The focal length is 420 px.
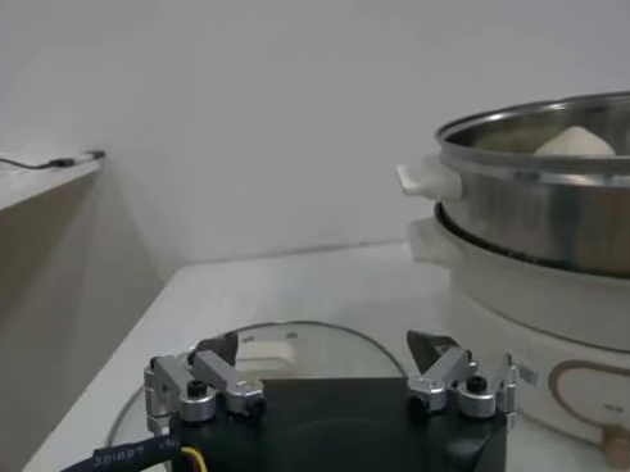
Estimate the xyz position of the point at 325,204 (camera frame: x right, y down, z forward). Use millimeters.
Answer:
(16, -52, 703)

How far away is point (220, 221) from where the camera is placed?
72.2cm

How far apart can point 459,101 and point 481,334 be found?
0.404 metres

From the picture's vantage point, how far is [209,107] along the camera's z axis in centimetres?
65.6

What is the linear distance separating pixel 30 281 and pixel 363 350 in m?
0.684

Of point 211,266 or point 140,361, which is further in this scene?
point 211,266

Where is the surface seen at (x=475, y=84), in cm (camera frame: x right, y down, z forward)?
(23.5, -22.3, 62.5)

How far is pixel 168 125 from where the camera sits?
2.196 ft

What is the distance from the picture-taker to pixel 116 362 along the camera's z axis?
0.500 meters

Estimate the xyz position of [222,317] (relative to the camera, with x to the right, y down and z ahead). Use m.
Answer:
(-0.125, 0.110, 0.565)

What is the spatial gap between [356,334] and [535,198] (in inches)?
10.50

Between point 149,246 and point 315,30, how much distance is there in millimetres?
455

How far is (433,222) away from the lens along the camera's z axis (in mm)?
398

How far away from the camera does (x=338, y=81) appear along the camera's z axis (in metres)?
0.634

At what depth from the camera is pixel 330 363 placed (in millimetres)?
441

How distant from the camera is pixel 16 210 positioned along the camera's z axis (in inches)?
28.83

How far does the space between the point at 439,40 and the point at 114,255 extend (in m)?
0.645

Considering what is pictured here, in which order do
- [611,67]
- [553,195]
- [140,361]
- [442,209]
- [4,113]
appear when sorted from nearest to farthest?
[553,195] → [442,209] → [140,361] → [611,67] → [4,113]

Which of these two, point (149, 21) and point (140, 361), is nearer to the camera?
point (140, 361)

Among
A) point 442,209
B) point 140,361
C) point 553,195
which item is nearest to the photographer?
point 553,195

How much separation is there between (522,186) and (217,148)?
1.670 ft

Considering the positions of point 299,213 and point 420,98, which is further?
point 299,213

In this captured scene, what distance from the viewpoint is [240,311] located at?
22.56 inches
